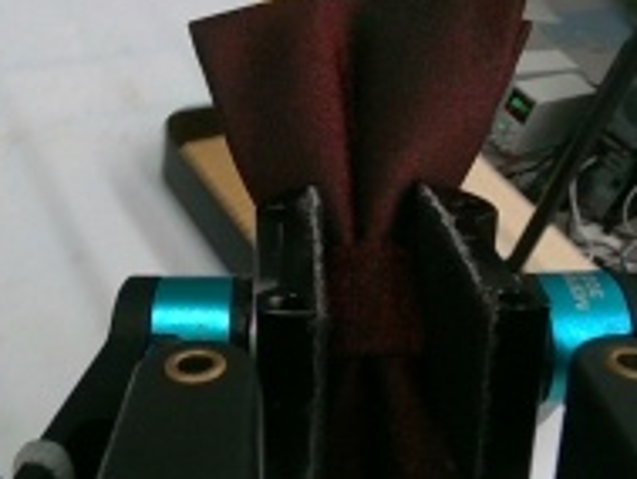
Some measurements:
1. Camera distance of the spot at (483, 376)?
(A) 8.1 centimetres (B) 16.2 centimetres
(A) 8.1 centimetres
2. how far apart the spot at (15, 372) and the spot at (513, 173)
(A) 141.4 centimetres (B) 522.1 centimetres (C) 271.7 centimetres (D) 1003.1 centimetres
(A) 141.4 centimetres
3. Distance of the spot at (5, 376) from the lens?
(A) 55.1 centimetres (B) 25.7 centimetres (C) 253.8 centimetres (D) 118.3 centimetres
(B) 25.7 centimetres
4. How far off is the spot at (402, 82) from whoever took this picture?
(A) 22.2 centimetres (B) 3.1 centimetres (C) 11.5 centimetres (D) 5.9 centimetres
(C) 11.5 centimetres
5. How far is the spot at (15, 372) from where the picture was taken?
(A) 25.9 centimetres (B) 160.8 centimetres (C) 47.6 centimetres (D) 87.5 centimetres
(A) 25.9 centimetres
